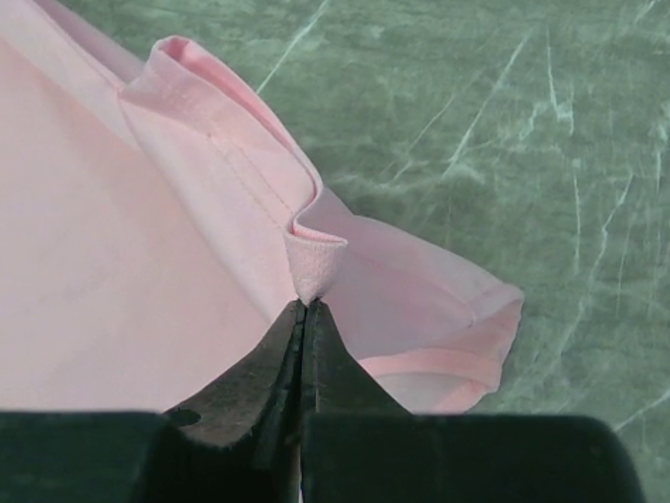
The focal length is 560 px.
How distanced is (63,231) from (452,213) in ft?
0.733

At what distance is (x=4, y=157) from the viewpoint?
0.323 meters

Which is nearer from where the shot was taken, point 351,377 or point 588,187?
point 351,377

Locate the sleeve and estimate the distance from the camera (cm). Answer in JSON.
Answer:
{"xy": [313, 264], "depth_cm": 15.1}

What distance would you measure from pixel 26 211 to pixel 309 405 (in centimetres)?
29.8

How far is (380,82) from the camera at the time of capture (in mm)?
328

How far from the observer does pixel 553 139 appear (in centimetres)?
32.3

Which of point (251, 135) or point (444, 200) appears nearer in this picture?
point (251, 135)

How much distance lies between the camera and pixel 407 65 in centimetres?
32.9

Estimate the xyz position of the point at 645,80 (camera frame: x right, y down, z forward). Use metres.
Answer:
(0.182, -0.101, 0.327)

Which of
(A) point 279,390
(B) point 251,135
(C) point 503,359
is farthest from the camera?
(C) point 503,359

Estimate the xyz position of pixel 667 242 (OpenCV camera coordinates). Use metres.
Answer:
(0.188, -0.005, 0.315)

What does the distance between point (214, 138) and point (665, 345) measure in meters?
0.264

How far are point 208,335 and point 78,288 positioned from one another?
0.080m

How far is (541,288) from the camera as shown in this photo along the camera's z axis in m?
0.312

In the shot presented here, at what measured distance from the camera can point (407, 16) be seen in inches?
13.11

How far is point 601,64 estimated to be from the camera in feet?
1.077

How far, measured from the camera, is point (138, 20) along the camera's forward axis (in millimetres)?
335
